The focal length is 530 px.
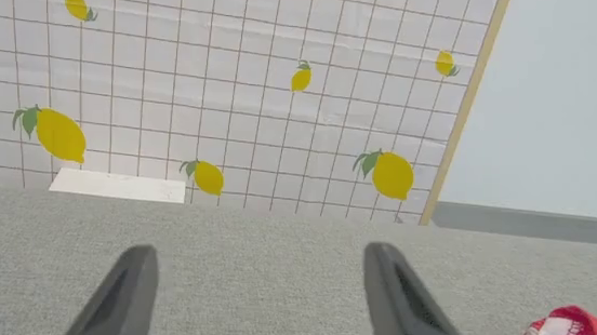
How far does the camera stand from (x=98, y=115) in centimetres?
88.3

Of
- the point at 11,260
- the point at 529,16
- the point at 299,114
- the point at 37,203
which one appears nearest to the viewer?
the point at 11,260

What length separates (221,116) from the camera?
3.010 feet

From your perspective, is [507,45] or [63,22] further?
[507,45]

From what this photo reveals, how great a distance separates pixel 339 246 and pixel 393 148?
602mm

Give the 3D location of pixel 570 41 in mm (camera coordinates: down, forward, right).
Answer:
(-246, 1143, 531)

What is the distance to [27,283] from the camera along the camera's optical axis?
0.297m

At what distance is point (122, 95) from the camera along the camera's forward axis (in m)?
0.876

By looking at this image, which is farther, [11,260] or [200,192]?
[200,192]

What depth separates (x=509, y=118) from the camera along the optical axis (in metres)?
1.195

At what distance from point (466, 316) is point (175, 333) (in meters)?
0.191

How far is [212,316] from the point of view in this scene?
0.302m

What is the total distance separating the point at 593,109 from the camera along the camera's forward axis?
121.5 cm

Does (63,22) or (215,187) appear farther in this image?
(215,187)

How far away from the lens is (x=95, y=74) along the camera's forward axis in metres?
0.853

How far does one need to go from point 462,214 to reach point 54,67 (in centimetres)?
93.0

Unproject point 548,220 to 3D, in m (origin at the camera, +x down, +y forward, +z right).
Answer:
(0.130, 1.331, 0.589)

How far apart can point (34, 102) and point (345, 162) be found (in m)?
0.548

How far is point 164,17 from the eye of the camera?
837 mm

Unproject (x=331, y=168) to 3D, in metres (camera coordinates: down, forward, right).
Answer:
(0.001, 0.989, 0.055)

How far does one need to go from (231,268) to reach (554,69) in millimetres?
1018

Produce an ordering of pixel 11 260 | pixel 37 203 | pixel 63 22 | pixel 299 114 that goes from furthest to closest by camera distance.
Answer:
pixel 299 114 → pixel 63 22 → pixel 37 203 → pixel 11 260

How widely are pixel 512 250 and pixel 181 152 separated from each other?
0.611m
